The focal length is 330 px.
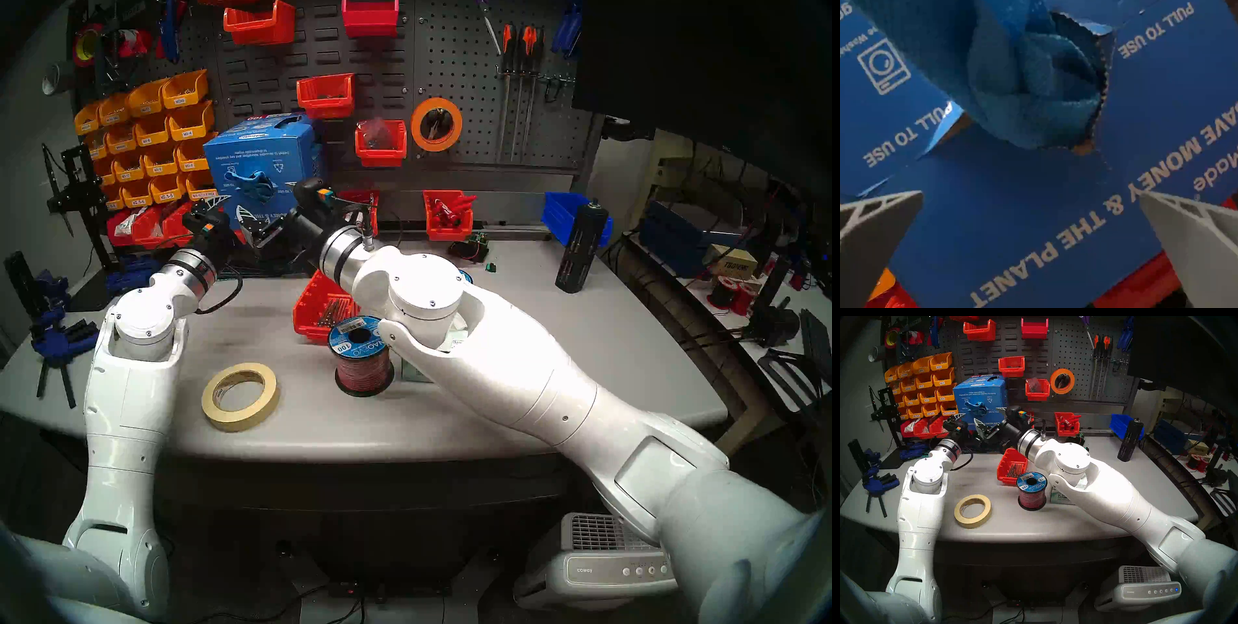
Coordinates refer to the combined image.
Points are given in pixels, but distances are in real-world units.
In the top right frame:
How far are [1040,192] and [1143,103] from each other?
0.055 m

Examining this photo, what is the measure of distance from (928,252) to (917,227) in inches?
0.43

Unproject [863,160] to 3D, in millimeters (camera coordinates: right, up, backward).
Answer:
(-66, -4, -121)

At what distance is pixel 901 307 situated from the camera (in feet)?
0.921

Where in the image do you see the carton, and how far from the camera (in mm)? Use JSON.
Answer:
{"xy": [1066, 217], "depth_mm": 135}

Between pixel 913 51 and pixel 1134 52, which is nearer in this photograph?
pixel 913 51

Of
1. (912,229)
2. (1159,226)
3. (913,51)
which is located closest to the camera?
(913,51)

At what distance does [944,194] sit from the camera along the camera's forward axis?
5.01 inches

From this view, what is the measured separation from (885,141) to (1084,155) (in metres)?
0.077

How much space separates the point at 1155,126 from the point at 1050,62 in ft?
0.173

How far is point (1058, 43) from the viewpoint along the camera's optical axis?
11.9 centimetres

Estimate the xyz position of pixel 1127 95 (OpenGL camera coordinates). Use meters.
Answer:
(0.036, 0.023, -0.132)

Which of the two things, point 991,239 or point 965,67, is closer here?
point 965,67

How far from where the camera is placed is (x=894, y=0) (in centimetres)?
7.0

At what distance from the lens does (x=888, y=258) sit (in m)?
0.095

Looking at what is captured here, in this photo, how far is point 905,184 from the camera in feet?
0.409

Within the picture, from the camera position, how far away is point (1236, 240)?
77 mm

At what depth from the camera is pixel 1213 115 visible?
0.138 meters
